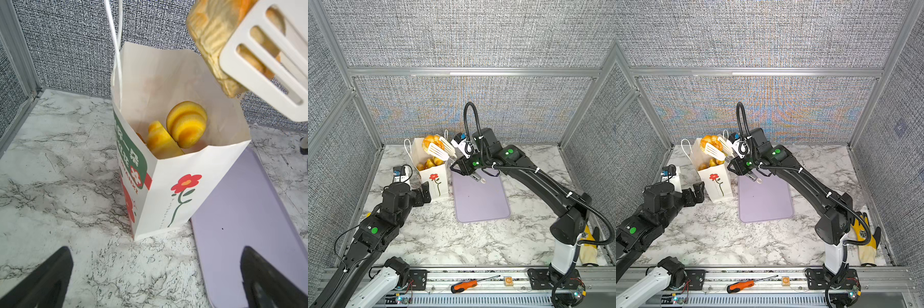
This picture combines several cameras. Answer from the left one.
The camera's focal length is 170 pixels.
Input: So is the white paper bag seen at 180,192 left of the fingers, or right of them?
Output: right
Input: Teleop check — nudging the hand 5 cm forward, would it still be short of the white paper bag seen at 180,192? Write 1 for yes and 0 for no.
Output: 1
